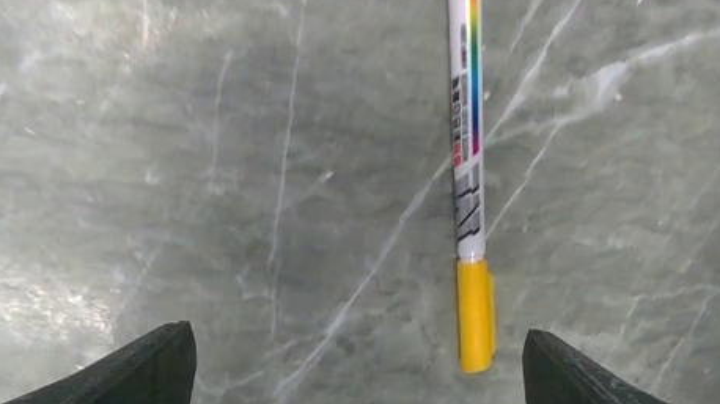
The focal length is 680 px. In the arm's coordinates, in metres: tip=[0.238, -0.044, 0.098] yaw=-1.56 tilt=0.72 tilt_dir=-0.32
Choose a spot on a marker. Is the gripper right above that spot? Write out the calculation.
Marker: at (477, 316)
Spot straight below the gripper: (295, 258)
Offset right in the picture ≈ 0.065 m
Offset up in the picture ≈ -0.023 m
Picture right, in the arm's axes = (cos(yaw), sin(yaw)) = (cos(-1.56), sin(-1.56)) = (0.011, -1.000)
Picture up, in the arm's axes = (-sin(yaw), cos(yaw)) = (1.000, 0.011)
Move = offset right × picture right + offset up × picture up = 0.065 × (0.011, -1.000) + (-0.023) × (1.000, 0.011) = (-0.022, -0.065) m
Target = tip + move = (0.238, -0.044) + (-0.022, -0.065) = (0.216, -0.109) m
Distance to move = √((-0.022)² + (-0.065)²) = 0.069 m
Lined up (within 0.02 m)? 0.069 ≥ 0.02, so no
